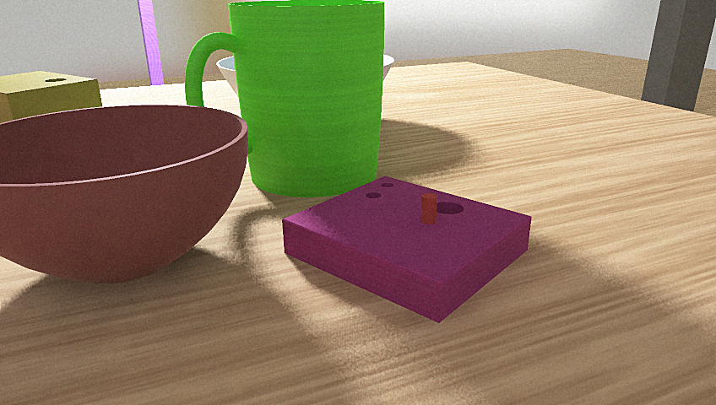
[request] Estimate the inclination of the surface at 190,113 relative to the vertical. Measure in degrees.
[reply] 3
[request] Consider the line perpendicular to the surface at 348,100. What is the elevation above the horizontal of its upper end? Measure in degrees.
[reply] 2
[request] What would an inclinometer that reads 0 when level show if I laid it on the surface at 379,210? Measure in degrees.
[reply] 0
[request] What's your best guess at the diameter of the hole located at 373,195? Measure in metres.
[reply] 0.01
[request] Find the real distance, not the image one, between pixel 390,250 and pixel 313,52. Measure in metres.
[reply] 0.13
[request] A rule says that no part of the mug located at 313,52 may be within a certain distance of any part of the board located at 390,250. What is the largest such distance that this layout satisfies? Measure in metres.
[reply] 0.03
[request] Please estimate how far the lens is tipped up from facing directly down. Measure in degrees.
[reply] 67
